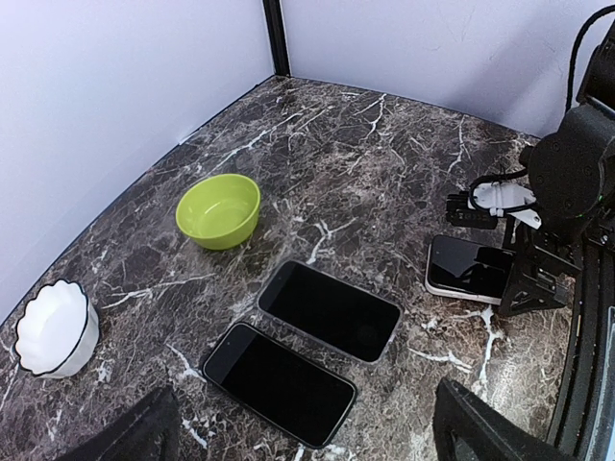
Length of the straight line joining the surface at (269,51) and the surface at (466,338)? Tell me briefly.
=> The distance of the surface at (269,51) from the surface at (466,338) is about 0.786 metres.
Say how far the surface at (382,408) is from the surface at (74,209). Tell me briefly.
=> From the surface at (382,408) to the surface at (74,209) it is 0.559 metres.
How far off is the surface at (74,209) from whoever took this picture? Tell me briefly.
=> The range from the camera to the surface at (74,209) is 0.486 metres.
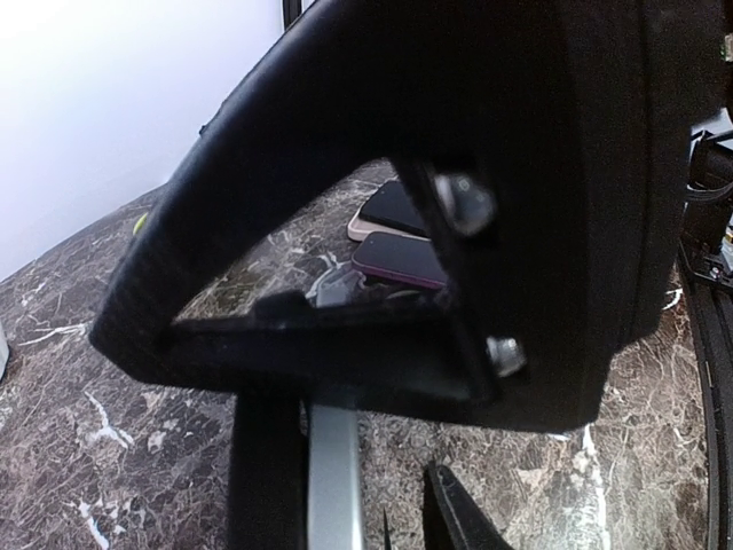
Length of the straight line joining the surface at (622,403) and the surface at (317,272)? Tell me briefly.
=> The distance of the surface at (622,403) from the surface at (317,272) is about 0.269 metres.
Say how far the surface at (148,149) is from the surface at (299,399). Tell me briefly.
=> From the surface at (148,149) to the surface at (299,399) it is 0.627 metres.
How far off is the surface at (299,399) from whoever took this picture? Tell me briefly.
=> The range from the camera to the surface at (299,399) is 0.060 metres.
